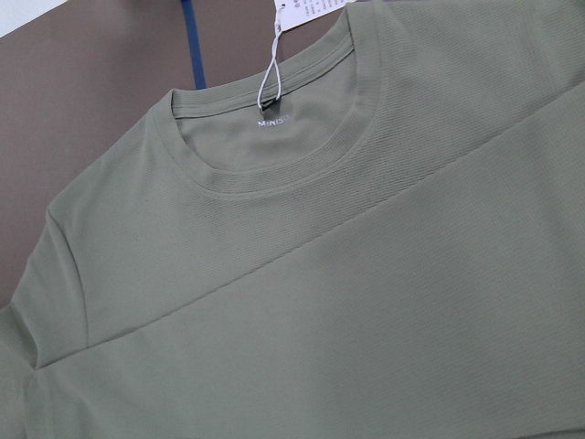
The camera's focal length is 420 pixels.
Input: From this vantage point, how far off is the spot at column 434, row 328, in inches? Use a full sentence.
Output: The estimated depth of the spot at column 434, row 328 from the camera is 11.0 in.
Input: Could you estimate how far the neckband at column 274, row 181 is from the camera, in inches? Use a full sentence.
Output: The neckband at column 274, row 181 sits 13.1 in from the camera.
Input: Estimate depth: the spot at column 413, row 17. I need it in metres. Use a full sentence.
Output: In this image, the depth of the spot at column 413, row 17 is roughly 0.303 m.
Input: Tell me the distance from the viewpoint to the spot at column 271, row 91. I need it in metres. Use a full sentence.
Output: The z-distance from the camera to the spot at column 271, row 91 is 0.339 m.
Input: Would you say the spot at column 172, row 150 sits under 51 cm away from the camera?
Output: Yes.
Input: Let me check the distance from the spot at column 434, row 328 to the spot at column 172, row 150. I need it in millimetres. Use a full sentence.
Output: A straight line from the spot at column 434, row 328 to the spot at column 172, row 150 would be 255 mm long.
